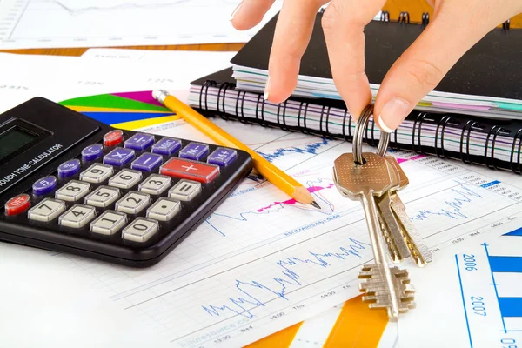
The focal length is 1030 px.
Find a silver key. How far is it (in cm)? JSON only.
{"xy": [366, 191], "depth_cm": 48.2}
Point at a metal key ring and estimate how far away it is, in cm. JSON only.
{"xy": [360, 134], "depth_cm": 48.7}
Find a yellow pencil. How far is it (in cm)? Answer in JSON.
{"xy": [234, 143], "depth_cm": 58.5}
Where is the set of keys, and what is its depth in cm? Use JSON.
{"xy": [382, 222], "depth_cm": 48.2}
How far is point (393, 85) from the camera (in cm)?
47.6
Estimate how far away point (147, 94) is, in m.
0.675
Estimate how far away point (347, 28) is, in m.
0.479
